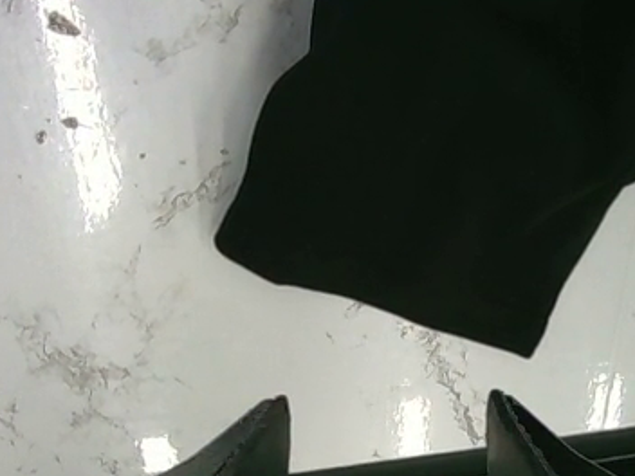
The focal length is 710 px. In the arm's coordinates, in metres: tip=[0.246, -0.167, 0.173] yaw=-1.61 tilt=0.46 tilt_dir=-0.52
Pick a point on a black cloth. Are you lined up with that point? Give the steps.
Black cloth: pixel (524, 53)
Going straight down, the gripper lands at: (305, 207)
Gap right in the picture ≈ 0.074 m
Gap up in the picture ≈ 0.058 m
Picture right, in the arm's axes = (cos(yaw), sin(yaw)) = (cos(-1.61), sin(-1.61)) = (-0.039, -0.999)
Picture up, in the arm's axes = (-sin(yaw), cos(yaw)) = (0.999, -0.039)
Move = gap right × picture right + gap up × picture up = 0.074 × (-0.039, -0.999) + 0.058 × (0.999, -0.039) = (0.055, -0.076) m
New position = tip + move = (0.246, -0.167) + (0.055, -0.076) = (0.301, -0.243) m
Distance to move = √(0.055² + (-0.076)²) = 0.094 m
Lined up (within 0.02 m)? 0.094 ≥ 0.02, so no
